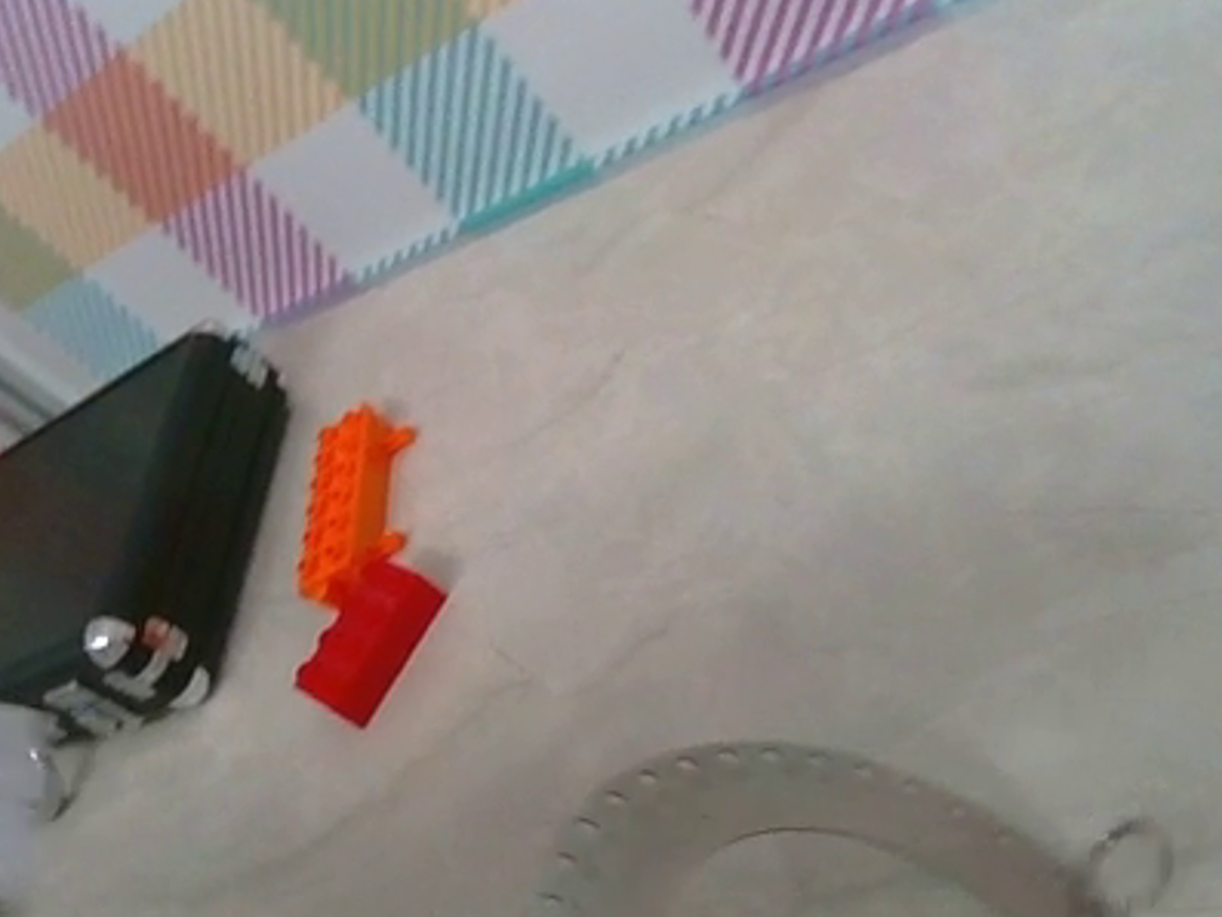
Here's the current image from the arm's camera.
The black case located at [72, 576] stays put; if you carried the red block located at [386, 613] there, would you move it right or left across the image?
left
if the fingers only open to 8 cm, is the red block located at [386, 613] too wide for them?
No
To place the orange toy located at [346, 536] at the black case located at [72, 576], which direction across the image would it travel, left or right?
left
